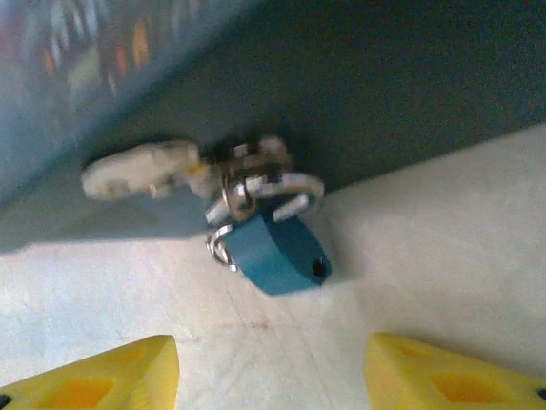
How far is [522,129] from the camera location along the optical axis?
0.255 ft

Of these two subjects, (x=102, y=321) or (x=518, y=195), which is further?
(x=102, y=321)

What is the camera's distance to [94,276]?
20.0 cm

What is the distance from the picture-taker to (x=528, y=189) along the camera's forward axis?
0.077m

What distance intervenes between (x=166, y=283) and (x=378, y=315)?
3.73 inches

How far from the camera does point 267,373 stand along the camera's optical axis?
11.9 centimetres

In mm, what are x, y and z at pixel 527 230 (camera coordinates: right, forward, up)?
(52, 77, -5)

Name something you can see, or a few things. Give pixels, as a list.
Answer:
- padlock [280, 254]
- box latch [251, 164]

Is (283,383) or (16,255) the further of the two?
(16,255)

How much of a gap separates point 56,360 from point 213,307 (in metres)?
0.160

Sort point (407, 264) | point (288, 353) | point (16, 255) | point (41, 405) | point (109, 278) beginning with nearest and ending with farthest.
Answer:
point (41, 405) → point (407, 264) → point (288, 353) → point (109, 278) → point (16, 255)

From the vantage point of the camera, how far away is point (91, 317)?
0.660 ft

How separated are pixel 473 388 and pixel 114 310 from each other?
0.539 feet

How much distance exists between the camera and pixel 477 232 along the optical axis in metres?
0.083

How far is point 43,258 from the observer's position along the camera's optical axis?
0.250 m

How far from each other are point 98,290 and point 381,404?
0.541 feet

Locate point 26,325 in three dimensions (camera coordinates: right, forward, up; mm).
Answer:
(-182, 268, -89)

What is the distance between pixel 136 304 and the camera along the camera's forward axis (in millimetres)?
171
